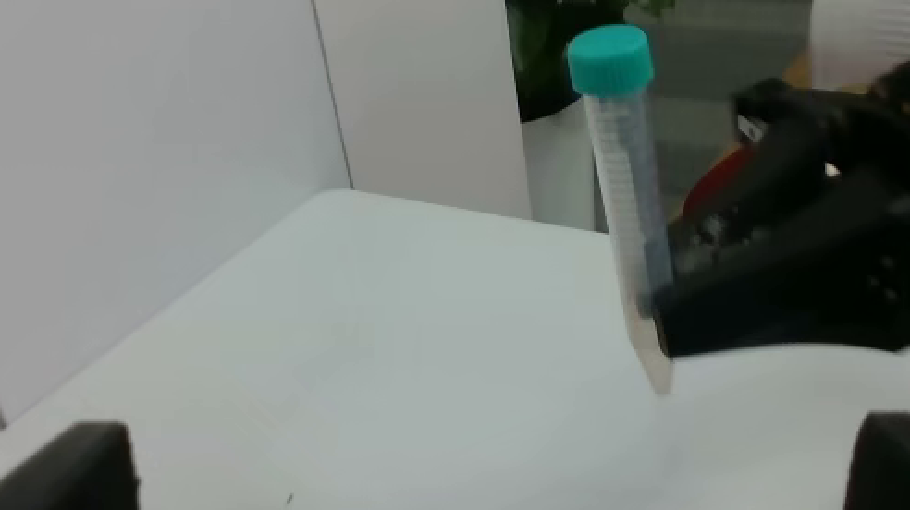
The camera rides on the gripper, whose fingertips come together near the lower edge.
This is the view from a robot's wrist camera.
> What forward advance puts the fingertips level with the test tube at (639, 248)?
Still 16.7 centimetres.
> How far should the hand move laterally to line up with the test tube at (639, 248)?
It's 4.3 centimetres right.
